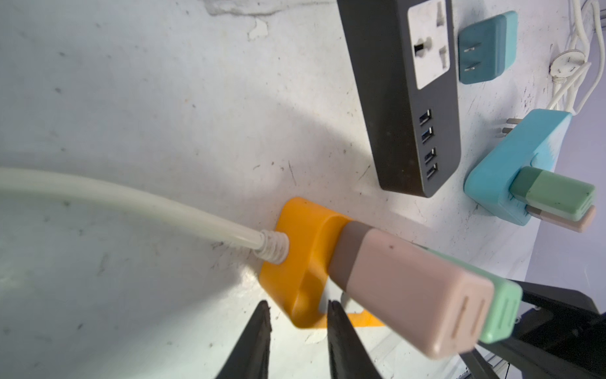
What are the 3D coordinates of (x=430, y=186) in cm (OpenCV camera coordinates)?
(7.7, -0.2, 13.4)

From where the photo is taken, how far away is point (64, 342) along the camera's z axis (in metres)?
0.07

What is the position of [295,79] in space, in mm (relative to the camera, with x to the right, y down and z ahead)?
(-4, -50, 107)

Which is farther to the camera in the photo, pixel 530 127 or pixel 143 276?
pixel 530 127

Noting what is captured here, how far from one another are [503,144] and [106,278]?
0.33m

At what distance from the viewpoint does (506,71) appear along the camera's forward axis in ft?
0.83

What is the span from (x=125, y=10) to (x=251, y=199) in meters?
0.07

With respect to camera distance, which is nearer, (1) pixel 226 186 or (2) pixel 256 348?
(2) pixel 256 348

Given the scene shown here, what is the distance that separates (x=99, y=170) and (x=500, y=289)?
0.15 m

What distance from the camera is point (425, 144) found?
0.12 m

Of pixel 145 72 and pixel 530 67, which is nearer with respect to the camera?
pixel 145 72

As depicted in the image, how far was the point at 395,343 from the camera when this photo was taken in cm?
20.6

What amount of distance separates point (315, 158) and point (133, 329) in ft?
0.34

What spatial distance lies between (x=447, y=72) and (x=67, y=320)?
19.9 cm

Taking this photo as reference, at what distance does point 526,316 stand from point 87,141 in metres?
0.28

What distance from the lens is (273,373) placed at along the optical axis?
0.426 feet

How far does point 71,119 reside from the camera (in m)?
0.07

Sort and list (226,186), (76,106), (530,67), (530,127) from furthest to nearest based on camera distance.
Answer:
(530,67) > (530,127) > (226,186) > (76,106)

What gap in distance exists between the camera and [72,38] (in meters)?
0.07

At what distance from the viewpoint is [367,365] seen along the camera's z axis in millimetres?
62

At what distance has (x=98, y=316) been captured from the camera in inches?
3.13

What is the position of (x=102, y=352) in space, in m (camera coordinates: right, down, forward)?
(-0.075, 0.057, 0.082)

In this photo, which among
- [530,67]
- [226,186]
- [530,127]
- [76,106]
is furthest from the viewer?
[530,67]
